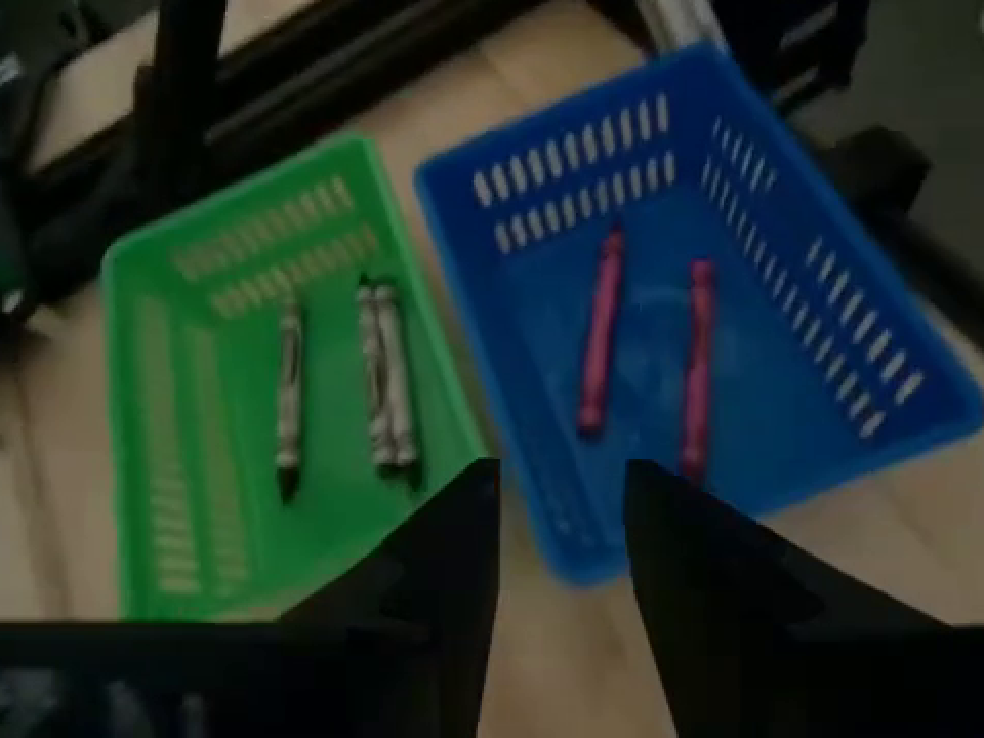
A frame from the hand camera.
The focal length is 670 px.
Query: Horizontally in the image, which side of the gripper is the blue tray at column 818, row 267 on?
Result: right
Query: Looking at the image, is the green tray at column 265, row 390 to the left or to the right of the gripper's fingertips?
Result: left
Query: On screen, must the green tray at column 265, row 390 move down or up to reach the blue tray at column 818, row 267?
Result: up
